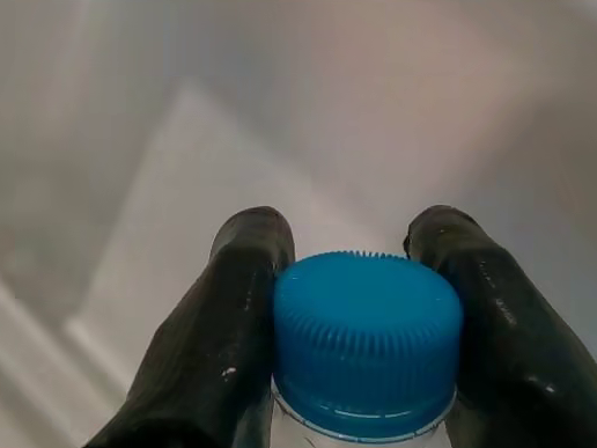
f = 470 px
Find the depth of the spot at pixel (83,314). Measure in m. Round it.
0.30 m
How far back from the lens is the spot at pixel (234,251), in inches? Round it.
3 in
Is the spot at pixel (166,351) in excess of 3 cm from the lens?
Yep
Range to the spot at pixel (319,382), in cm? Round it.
6 cm
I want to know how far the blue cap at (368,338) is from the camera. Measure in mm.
62 mm
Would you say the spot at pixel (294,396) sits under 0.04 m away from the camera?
Nope
